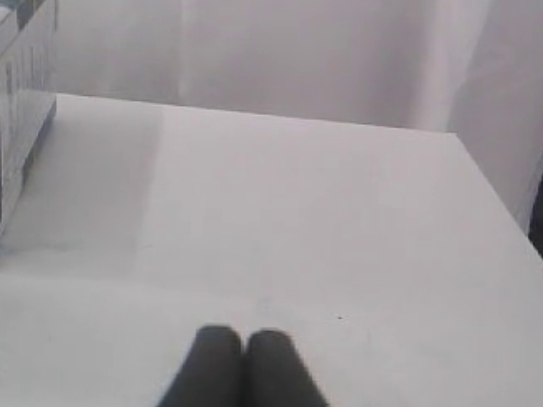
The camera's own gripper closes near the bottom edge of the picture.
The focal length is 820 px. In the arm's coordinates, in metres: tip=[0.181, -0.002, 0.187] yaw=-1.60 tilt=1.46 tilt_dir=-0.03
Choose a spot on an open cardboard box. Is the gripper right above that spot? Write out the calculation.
Open cardboard box: pixel (17, 102)
Spot straight below the gripper: below the picture
Gap right in the picture ≈ -0.131 m
Gap up in the picture ≈ 0.386 m
Picture right, in the arm's axes = (cos(yaw), sin(yaw)) = (cos(-1.60), sin(-1.60)) = (-0.029, -1.000)
Picture up, in the arm's axes = (-sin(yaw), cos(yaw)) = (1.000, -0.029)
Move = gap right × picture right + gap up × picture up = -0.131 × (-0.029, -1.000) + 0.386 × (1.000, -0.029) = (0.390, 0.120) m
Goal = tip + move = (0.181, -0.002) + (0.390, 0.120) = (0.571, 0.118) m
Distance to move = √(0.390² + 0.120²) = 0.408 m
Lined up (within 0.02 m)? 0.408 ≥ 0.02, so no
